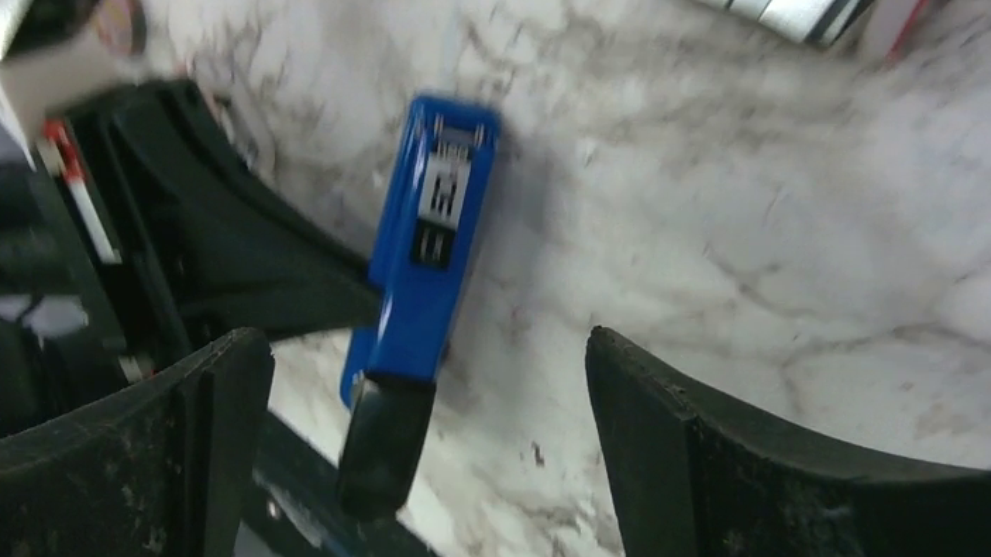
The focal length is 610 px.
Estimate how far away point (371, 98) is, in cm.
25.4
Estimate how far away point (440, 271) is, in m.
0.21
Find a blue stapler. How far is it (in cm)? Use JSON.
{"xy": [454, 129], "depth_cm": 20.8}
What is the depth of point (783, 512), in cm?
6.1
